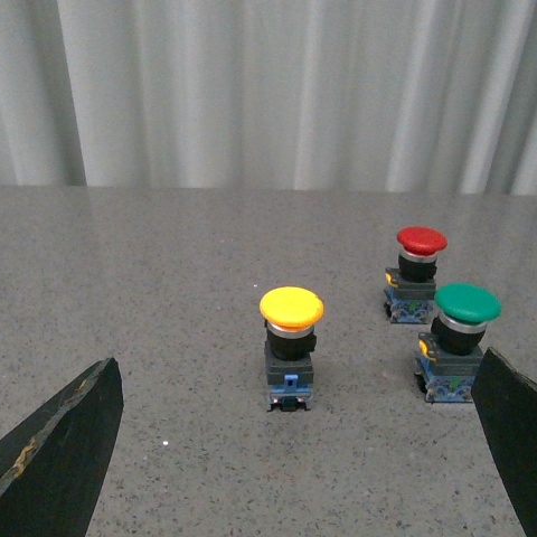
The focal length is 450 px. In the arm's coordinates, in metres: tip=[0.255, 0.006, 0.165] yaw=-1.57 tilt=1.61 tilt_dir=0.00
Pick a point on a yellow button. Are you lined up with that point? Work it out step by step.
Yellow button: pixel (292, 346)
Going straight down, the gripper lands: below the picture
Offset right in the picture ≈ 0.018 m
Offset up in the picture ≈ 0.137 m
Picture right, in the arm's axes = (cos(yaw), sin(yaw)) = (cos(-1.57), sin(-1.57)) = (0.001, -1.000)
Picture up, in the arm's axes = (-sin(yaw), cos(yaw)) = (1.000, 0.001)
Move = offset right × picture right + offset up × picture up = 0.018 × (0.001, -1.000) + 0.137 × (1.000, 0.001) = (0.137, -0.018) m
New position = tip + move = (0.255, 0.006) + (0.137, -0.018) = (0.392, -0.012) m
Distance to move = √(0.137² + (-0.018)²) = 0.138 m
Lined up (within 0.02 m)? 0.138 ≥ 0.02, so no
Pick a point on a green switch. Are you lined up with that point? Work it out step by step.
Green switch: pixel (458, 354)
Going straight down, the gripper lands: below the picture
Offset right in the picture ≈ 0.124 m
Offset up in the picture ≈ 0.142 m
Picture right, in the arm's axes = (cos(yaw), sin(yaw)) = (cos(-1.57), sin(-1.57)) = (0.001, -1.000)
Picture up, in the arm's axes = (-sin(yaw), cos(yaw)) = (1.000, 0.001)
Move = offset right × picture right + offset up × picture up = 0.124 × (0.001, -1.000) + 0.142 × (1.000, 0.001) = (0.142, -0.124) m
New position = tip + move = (0.255, 0.006) + (0.142, -0.124) = (0.397, -0.118) m
Distance to move = √(0.142² + (-0.124)²) = 0.189 m
Lined up (within 0.02 m)? 0.189 ≥ 0.02, so no
